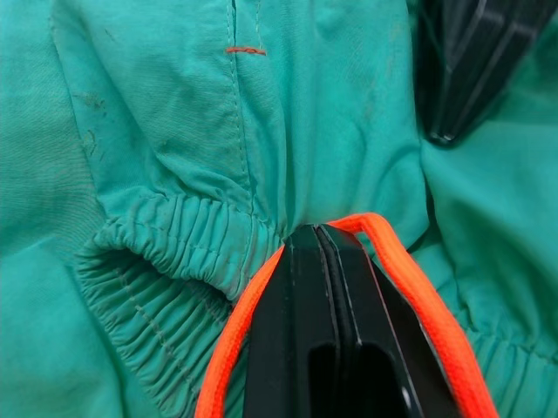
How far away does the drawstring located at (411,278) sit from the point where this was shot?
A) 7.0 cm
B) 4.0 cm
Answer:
A
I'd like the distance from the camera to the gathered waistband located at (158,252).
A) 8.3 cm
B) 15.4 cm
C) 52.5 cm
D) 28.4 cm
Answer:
A
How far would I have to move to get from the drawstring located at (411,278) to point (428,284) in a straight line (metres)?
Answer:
0.004 m
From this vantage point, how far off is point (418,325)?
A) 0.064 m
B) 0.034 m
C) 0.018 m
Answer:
A
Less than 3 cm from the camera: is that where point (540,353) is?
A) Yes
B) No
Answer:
B
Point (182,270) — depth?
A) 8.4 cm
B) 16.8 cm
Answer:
A
